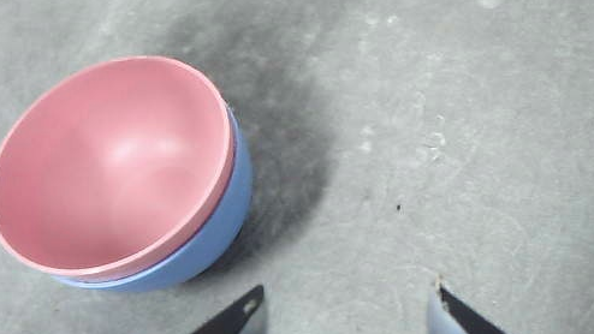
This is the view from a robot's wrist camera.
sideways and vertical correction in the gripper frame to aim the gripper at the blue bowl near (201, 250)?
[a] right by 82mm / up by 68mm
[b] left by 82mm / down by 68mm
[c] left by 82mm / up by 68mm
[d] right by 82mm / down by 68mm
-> b
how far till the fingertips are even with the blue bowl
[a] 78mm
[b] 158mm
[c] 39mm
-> b
